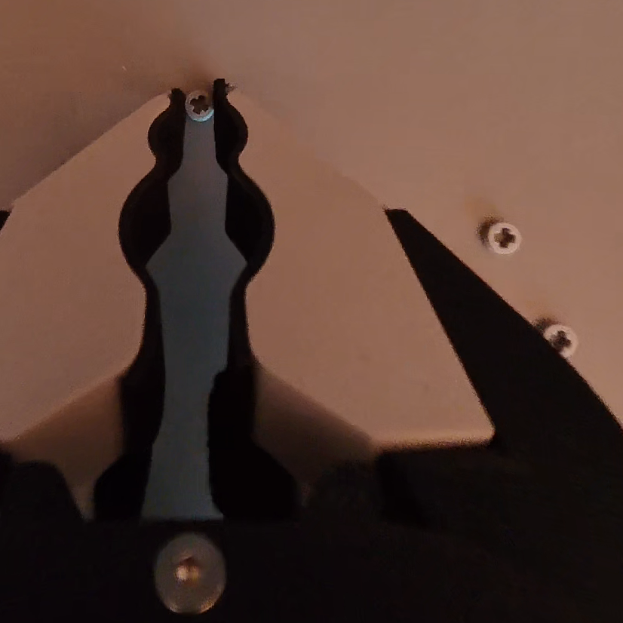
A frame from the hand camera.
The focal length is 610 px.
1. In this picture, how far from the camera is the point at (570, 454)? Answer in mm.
74 mm.
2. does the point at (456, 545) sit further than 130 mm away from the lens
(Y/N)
N.
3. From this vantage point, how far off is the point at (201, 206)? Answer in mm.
148 mm.
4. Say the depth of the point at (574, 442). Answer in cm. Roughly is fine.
8 cm.
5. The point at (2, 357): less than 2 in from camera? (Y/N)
N.
